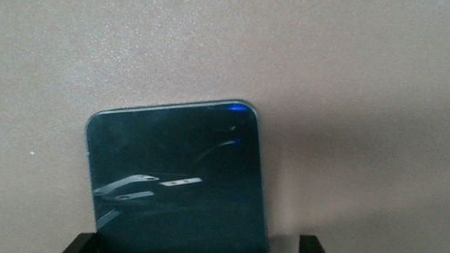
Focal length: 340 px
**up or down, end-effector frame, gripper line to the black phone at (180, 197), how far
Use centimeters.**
Up 2.9 cm

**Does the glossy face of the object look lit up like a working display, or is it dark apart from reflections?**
It is dark apart from reflections.

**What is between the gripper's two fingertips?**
What looks like a phone.

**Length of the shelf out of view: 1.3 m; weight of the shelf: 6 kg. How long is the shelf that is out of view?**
The shelf is 1.3 m long.

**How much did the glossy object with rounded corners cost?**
Can't tell from the photo.

